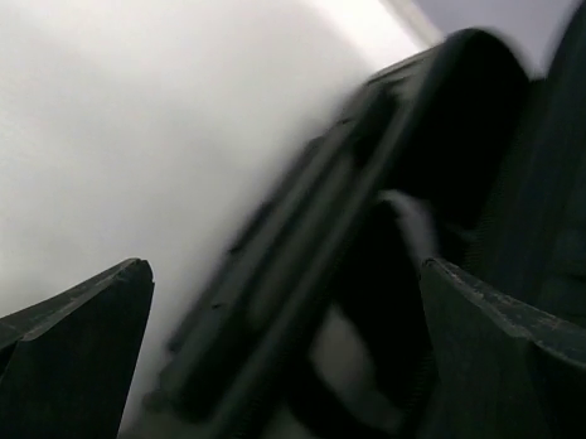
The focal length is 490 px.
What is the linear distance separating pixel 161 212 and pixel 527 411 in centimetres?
21.8

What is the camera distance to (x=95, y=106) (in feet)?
0.817

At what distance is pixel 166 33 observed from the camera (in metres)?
0.279

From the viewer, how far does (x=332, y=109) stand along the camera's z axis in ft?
1.168

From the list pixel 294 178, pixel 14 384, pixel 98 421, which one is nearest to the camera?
pixel 14 384

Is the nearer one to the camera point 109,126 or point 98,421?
point 98,421

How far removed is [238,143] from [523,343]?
0.789 ft

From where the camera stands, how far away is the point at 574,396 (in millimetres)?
66

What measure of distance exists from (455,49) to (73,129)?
0.220 m

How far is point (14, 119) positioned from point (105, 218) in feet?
0.202

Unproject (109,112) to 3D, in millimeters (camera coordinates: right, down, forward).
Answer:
(-95, -55, 252)

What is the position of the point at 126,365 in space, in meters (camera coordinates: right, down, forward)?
(-0.044, 0.039, 0.131)

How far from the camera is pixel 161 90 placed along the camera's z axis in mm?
272

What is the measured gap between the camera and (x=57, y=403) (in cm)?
9.6

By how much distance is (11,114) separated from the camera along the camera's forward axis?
0.226 meters

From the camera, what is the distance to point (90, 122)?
246mm

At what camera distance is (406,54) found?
41.9cm

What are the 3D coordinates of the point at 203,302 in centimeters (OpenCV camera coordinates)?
(-5.0, 4.6, 27.7)

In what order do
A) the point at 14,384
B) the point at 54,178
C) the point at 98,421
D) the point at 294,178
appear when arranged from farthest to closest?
the point at 294,178
the point at 54,178
the point at 98,421
the point at 14,384

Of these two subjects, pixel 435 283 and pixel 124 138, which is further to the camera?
pixel 124 138

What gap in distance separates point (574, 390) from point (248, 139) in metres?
0.259

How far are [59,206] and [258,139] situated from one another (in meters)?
0.126
